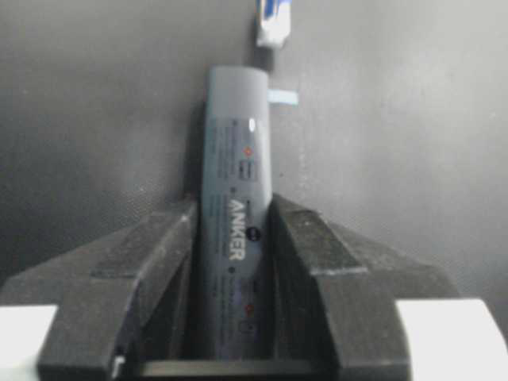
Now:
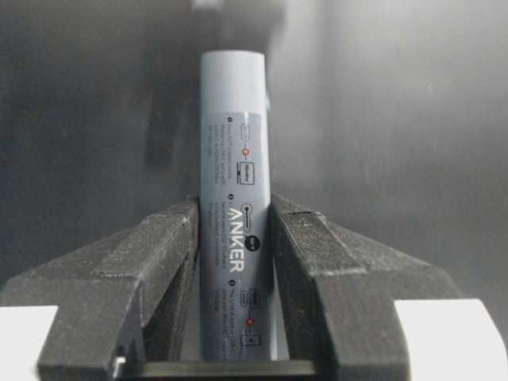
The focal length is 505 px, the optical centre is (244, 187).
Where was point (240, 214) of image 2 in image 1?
moved
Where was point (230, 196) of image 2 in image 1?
moved
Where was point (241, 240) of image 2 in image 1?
moved
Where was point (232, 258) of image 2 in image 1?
moved
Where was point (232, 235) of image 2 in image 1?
moved
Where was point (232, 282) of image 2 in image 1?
moved
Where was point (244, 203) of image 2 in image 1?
moved
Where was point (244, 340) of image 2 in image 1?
moved
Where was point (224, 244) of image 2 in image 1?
moved
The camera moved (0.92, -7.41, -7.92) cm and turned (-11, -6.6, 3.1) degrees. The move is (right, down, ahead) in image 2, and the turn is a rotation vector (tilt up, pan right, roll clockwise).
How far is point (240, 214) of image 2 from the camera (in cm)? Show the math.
In image 1: it moved, so can't triangulate
Depth by eye: about 14.6 cm
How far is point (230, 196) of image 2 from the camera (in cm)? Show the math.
In image 1: it moved, so can't triangulate
Depth by eye: about 14.7 cm
